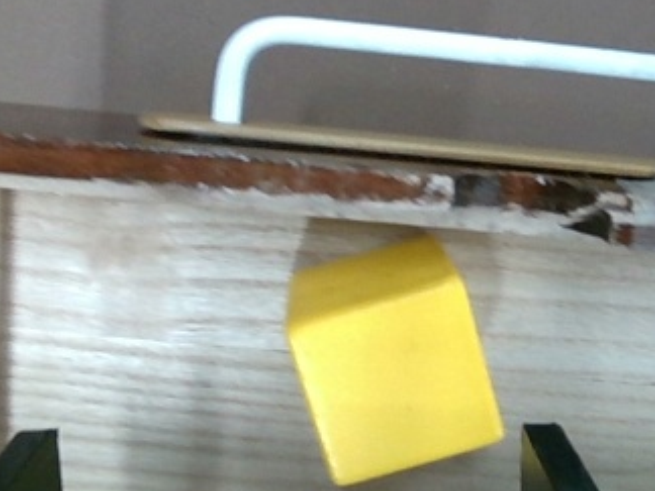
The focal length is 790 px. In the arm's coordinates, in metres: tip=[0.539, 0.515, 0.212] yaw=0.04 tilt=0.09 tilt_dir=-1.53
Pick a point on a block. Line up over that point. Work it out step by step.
Block: pixel (395, 362)
Where the gripper would land: (299, 353)
Error right in the picture ~ 0.025 m
Error up in the picture ~ -0.004 m
Picture right, in the arm's axes = (cos(yaw), sin(yaw)) = (cos(0.04), sin(0.04)) = (0.999, 0.040)
Picture up, in the arm's axes = (-sin(yaw), cos(yaw)) = (-0.040, 0.999)
Move = error right * picture right + error up * picture up = 0.025 * (0.999, 0.040) + (-0.004) * (-0.040, 0.999) = (0.025, -0.003) m
Target = tip + move = (0.539, 0.515) + (0.025, -0.003) = (0.564, 0.512) m
Length of the move = sqrt(0.025**2 + (-0.003)**2) = 0.025 m
Lined up before moving (within 0.02 m)? 0.025 >= 0.02, so no
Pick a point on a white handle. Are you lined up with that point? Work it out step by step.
White handle: pixel (500, 53)
Where the gripper would land: (299, 353)
Error right in the picture ~ 0.055 m
Error up in the picture ~ 0.075 m
Picture right, in the arm's axes = (cos(yaw), sin(yaw)) = (cos(0.04), sin(0.04)) = (0.999, 0.040)
Picture up, in the arm's axes = (-sin(yaw), cos(yaw)) = (-0.040, 0.999)
Move = error right * picture right + error up * picture up = 0.055 * (0.999, 0.040) + 0.075 * (-0.040, 0.999) = (0.052, 0.077) m
Target = tip + move = (0.539, 0.515) + (0.052, 0.077) = (0.591, 0.592) m
Length of the move = sqrt(0.052**2 + 0.077**2) = 0.093 m
Lined up (within 0.02 m)? 0.093 >= 0.02, so no
